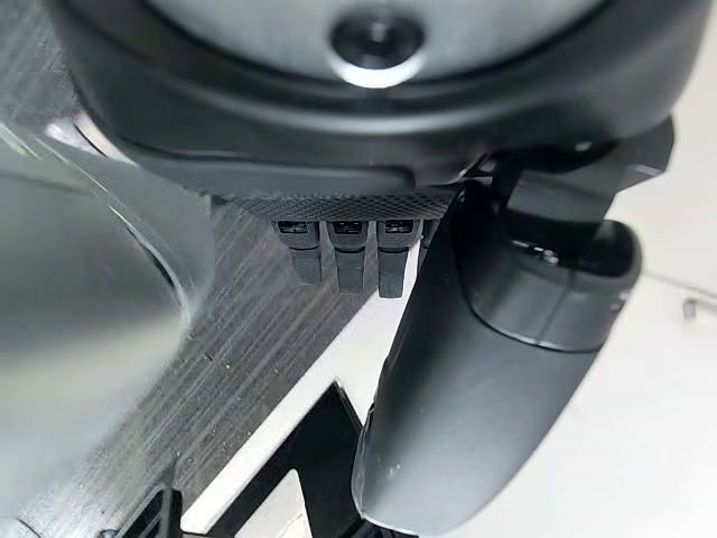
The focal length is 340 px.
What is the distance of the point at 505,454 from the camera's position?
0.073 m

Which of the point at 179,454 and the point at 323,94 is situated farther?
the point at 179,454

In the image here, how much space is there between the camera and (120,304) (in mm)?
133

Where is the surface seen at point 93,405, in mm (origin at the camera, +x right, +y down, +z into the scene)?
(-103, 45, 124)

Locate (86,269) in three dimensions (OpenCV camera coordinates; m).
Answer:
(-0.104, -0.005, 0.122)

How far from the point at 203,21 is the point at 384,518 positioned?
0.110 m

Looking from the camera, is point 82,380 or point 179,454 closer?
point 82,380

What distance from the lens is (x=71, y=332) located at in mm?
110

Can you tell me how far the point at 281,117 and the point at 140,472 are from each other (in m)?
0.960

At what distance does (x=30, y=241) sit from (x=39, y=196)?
0.079 feet

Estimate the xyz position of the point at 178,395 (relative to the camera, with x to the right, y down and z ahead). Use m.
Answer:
(-0.406, 0.231, 0.701)

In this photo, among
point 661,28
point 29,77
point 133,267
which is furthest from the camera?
point 29,77

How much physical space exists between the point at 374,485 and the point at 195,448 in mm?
859

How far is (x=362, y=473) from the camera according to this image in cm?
9.4

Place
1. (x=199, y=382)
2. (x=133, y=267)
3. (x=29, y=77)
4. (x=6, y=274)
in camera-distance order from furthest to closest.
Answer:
(x=199, y=382), (x=29, y=77), (x=133, y=267), (x=6, y=274)

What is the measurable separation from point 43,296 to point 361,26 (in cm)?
12.3

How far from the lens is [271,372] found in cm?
76.3

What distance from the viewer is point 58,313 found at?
0.351 ft

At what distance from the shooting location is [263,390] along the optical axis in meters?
0.776

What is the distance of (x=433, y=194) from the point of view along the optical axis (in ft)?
0.273

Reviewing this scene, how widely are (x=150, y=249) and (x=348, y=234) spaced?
9.2 cm

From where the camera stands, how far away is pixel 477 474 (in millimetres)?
77

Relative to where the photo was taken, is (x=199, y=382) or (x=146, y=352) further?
(x=199, y=382)
